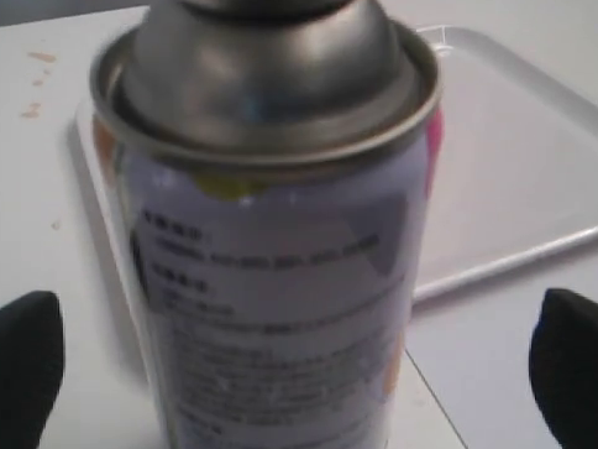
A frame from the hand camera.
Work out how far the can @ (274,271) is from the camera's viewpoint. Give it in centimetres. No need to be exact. 9 cm.
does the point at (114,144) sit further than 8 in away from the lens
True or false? False.
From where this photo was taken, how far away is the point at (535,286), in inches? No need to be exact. 10 in.
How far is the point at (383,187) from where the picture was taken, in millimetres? 88 mm.
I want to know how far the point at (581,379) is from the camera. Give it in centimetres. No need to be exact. 9 cm.
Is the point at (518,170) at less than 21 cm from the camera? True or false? False.
